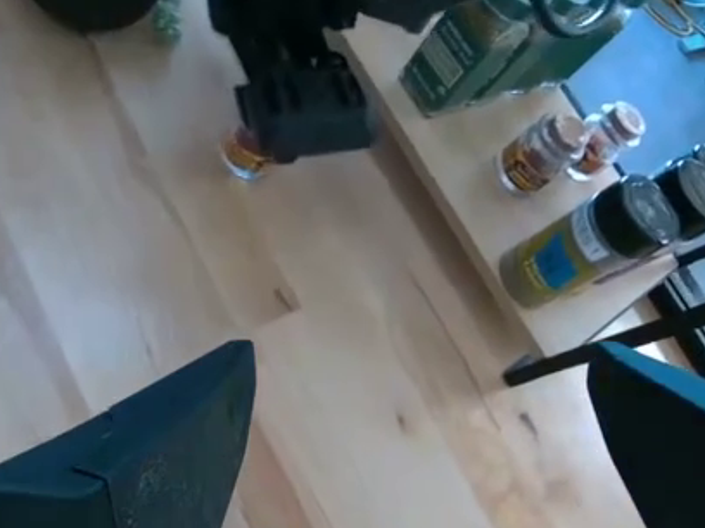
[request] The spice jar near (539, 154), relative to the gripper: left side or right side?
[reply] Right.
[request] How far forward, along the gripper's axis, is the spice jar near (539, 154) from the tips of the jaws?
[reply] 293 mm.
